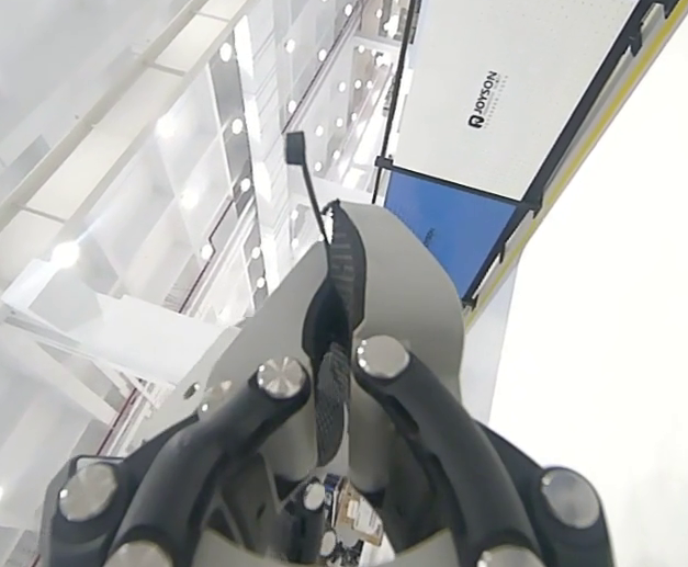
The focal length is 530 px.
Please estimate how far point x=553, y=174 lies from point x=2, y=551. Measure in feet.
roughly 29.2 ft

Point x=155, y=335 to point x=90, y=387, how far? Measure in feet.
7.6 ft

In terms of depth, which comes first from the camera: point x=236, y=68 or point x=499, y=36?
Point x=499, y=36 is the nearer one.

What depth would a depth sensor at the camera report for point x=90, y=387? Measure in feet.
It's about 24.7 ft away.

